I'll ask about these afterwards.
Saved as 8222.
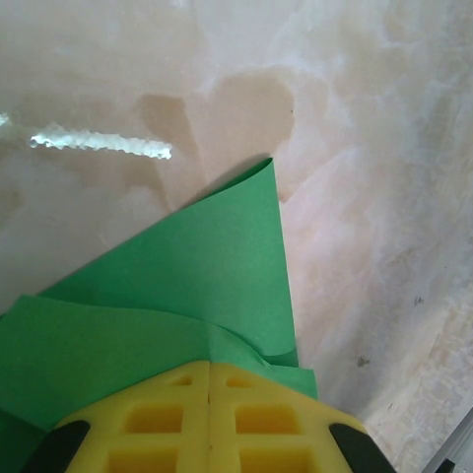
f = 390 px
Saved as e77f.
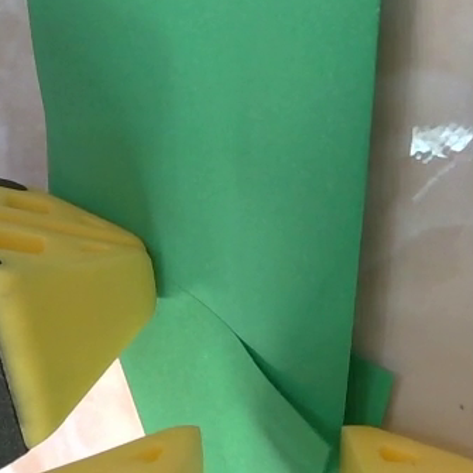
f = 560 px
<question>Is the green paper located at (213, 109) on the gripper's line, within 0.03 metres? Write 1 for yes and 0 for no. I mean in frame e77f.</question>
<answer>0</answer>
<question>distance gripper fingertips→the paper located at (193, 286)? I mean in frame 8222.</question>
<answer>0.029 metres, roughly.</answer>
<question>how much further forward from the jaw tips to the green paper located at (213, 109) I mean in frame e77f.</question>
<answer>That'd be 0.035 metres.</answer>
